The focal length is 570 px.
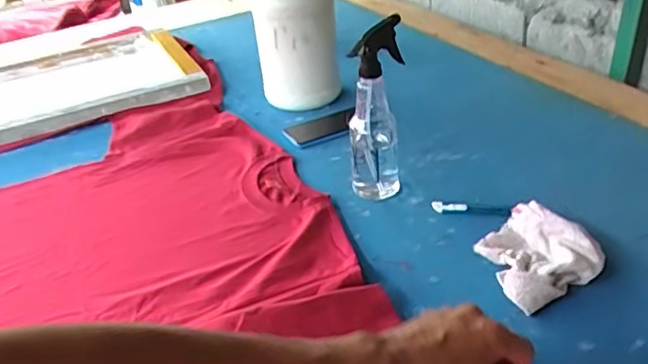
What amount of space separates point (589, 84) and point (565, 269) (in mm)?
624

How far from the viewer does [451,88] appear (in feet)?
3.486

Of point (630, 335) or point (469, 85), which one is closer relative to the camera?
point (630, 335)

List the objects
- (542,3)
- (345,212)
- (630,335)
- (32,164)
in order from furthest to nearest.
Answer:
(542,3) > (32,164) > (345,212) > (630,335)

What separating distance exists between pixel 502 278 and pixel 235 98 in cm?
71.0

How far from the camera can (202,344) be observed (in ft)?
1.196

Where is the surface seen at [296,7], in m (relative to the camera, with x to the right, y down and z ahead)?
(-0.049, -0.309, 1.017)

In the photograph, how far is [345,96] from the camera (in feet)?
3.825

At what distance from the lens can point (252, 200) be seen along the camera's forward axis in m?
0.861

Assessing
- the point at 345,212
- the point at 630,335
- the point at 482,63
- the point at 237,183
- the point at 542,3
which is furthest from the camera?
the point at 542,3

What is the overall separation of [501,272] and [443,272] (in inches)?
2.62

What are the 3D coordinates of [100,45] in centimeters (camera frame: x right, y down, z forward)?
(-56.8, -34.6, 145.8)

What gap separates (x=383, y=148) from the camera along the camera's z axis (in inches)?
32.79

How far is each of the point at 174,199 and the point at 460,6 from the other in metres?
1.202

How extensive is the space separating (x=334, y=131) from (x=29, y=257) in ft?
1.681

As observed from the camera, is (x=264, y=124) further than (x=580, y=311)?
Yes

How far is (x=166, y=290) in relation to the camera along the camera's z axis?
716 mm

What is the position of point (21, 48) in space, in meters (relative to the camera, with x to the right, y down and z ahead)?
(-0.910, -0.401, 1.723)

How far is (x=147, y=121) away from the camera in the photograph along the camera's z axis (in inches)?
42.80

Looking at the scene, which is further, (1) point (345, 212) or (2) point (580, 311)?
(1) point (345, 212)

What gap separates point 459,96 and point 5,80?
3.549 feet

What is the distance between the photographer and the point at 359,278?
0.662 meters

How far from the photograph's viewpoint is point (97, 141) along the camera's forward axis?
3.586 feet
